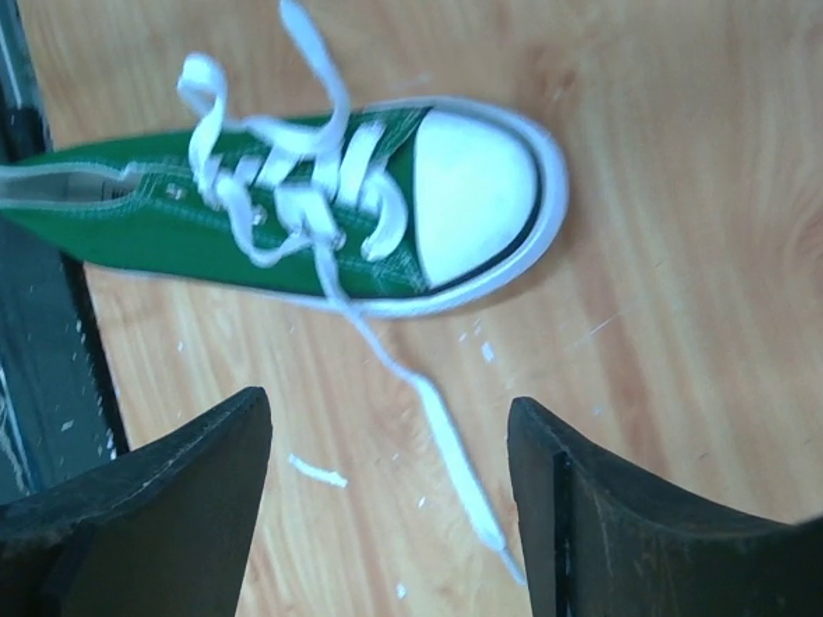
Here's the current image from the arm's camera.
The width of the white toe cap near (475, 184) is 4.7 cm.
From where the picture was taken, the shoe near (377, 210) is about 24.3 cm away.
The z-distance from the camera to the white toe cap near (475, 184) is 23.1 cm.
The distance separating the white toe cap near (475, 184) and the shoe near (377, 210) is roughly 4.1 cm.
